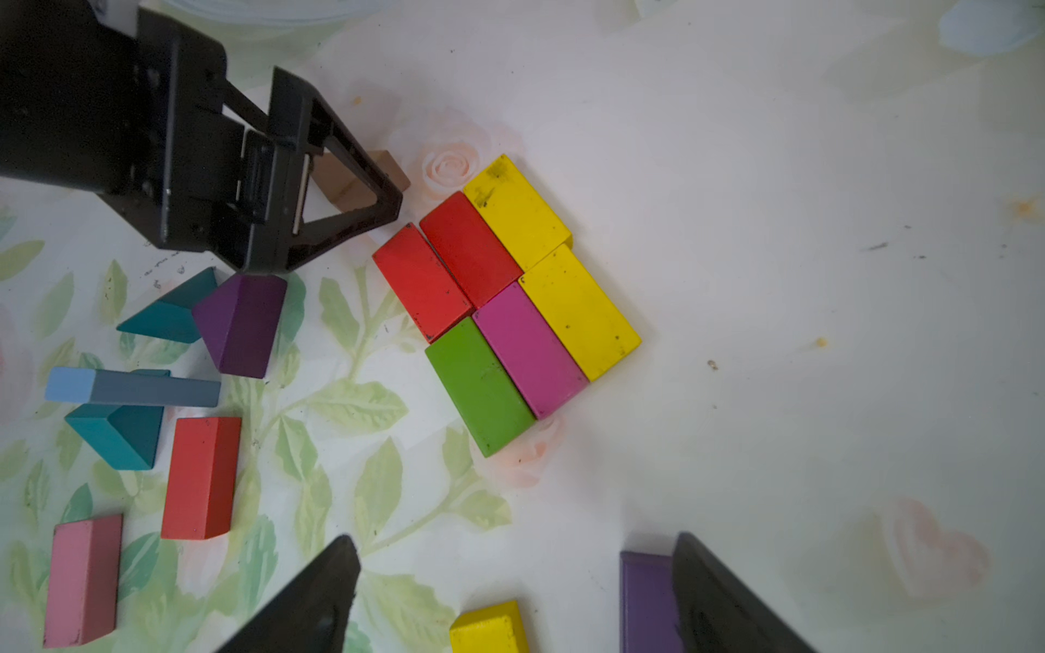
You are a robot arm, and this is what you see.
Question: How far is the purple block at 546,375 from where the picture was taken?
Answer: Approximately 174 mm

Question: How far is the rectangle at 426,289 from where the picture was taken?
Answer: Approximately 194 mm

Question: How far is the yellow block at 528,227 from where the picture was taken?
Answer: Approximately 190 mm

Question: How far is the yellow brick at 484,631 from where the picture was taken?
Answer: Approximately 161 mm

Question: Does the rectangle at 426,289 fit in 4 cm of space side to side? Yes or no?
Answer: Yes

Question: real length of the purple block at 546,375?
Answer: Approximately 60 mm

